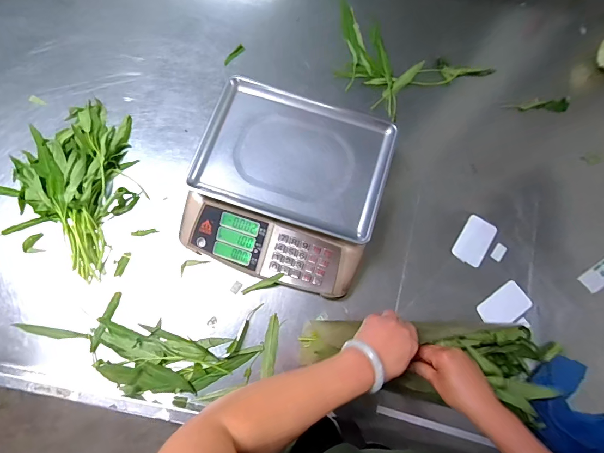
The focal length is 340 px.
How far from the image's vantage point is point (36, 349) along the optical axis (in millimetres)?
601

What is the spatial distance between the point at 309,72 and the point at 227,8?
0.256 m

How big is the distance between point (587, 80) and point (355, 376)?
88.7cm

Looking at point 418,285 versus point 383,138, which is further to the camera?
point 418,285

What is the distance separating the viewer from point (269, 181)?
61.7 centimetres

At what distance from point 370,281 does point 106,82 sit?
28.64 inches

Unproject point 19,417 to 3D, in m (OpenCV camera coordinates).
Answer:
(-1.045, 0.706, 1.212)

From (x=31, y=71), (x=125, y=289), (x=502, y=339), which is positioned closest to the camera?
(x=502, y=339)

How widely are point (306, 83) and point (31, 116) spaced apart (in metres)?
0.608

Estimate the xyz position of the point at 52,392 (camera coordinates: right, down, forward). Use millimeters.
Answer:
(-425, 283, 560)

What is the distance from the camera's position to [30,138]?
70.4cm

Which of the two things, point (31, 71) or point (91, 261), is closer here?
point (91, 261)

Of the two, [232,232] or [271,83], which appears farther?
[271,83]

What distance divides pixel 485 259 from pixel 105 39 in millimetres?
984

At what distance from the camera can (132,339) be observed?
60.9cm

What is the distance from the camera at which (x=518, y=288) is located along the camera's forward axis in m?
0.699

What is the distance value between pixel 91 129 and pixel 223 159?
0.333m

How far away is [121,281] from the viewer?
0.641 metres

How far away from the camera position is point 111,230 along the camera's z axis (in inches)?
26.22

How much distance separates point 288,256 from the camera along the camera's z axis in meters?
0.630

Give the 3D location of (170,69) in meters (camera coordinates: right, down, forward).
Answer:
(-0.301, -0.358, 0.761)

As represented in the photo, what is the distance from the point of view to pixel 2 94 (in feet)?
2.365

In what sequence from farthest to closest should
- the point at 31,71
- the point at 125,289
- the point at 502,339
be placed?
the point at 31,71 > the point at 125,289 > the point at 502,339
